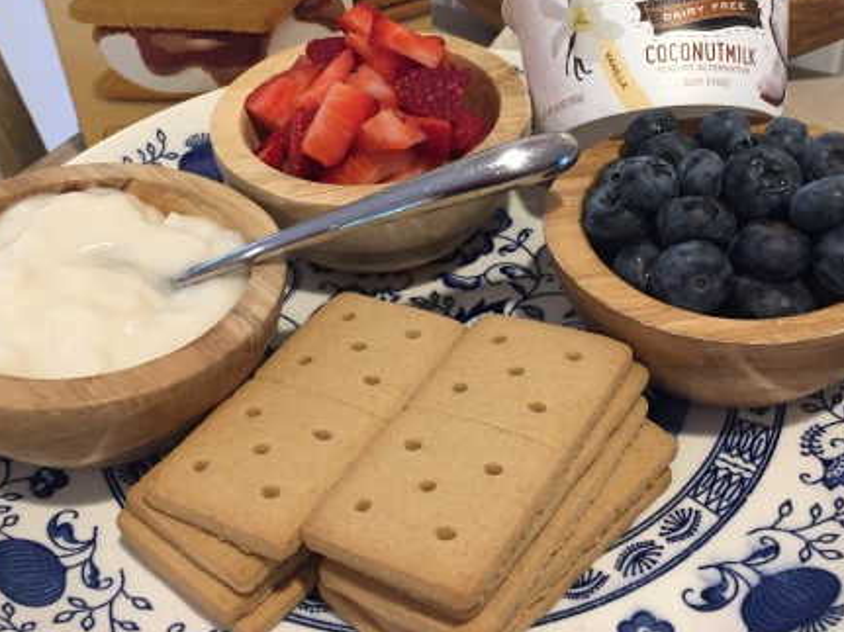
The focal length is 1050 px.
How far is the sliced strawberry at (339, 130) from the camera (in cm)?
31.1
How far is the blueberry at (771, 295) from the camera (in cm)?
25.6
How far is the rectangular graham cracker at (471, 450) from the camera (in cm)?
23.2
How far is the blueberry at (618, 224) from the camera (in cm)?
27.4
